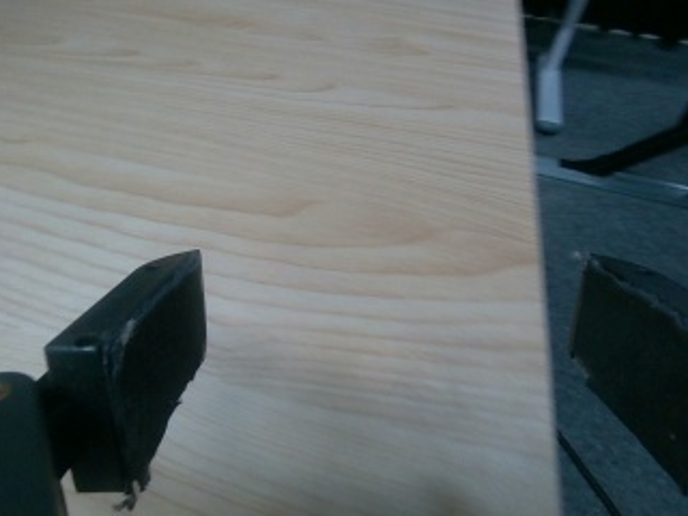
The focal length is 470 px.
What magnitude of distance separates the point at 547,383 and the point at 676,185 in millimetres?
1288

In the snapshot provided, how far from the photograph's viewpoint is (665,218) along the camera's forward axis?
3.597 ft

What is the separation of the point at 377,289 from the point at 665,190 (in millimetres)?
1281

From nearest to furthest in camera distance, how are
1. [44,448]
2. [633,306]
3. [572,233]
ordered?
[44,448]
[633,306]
[572,233]

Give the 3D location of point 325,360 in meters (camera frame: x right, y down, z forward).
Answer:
(-0.006, 0.032, 0.147)

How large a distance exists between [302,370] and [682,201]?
1.30 m

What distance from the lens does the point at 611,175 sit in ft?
3.88

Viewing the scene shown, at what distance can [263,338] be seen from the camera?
0.15 meters

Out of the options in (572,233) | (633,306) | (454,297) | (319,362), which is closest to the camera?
(633,306)

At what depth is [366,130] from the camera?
235 millimetres

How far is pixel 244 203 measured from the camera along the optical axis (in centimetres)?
19.3

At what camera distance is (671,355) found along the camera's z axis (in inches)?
2.78

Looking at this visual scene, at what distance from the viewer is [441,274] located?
6.88 inches

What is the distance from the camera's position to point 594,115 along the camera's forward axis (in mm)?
1388

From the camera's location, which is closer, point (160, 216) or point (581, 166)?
point (160, 216)

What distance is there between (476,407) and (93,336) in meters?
0.11

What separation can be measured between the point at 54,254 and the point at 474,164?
0.18 meters

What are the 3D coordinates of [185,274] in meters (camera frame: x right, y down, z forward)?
(-0.029, 0.003, 0.085)

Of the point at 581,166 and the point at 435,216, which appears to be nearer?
the point at 435,216

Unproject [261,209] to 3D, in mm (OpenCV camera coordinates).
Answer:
(-34, -20, 191)

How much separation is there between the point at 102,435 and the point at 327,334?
0.09 metres

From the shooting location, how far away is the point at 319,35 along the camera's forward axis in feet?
1.01

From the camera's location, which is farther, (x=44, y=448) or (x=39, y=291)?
(x=39, y=291)
